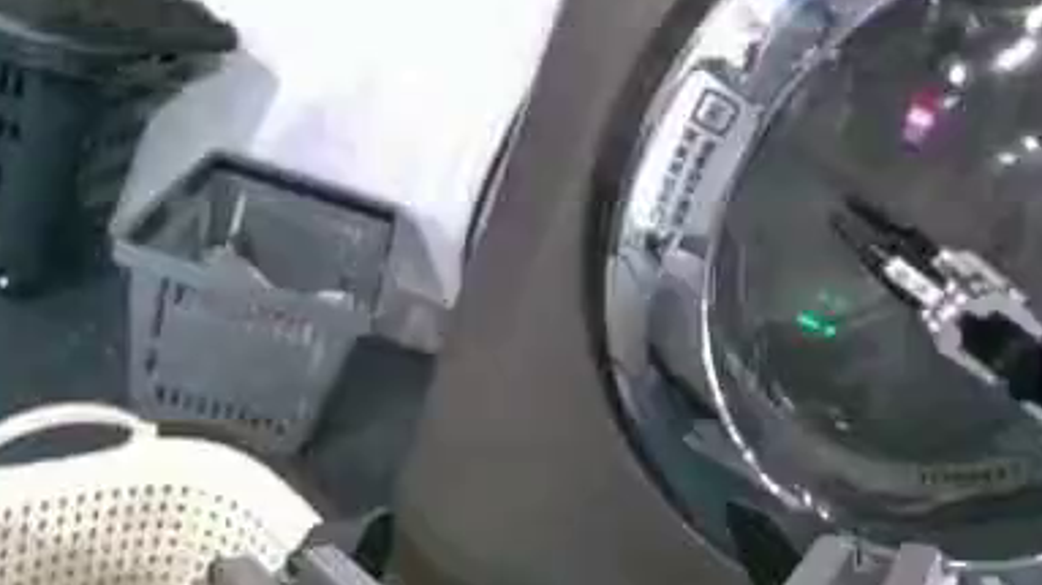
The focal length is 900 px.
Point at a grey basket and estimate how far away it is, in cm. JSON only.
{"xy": [254, 251], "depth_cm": 128.3}
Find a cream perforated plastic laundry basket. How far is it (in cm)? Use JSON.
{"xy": [31, 561], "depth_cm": 62.6}
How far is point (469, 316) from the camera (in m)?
0.65
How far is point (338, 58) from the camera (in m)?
1.23
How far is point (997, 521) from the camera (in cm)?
67.1
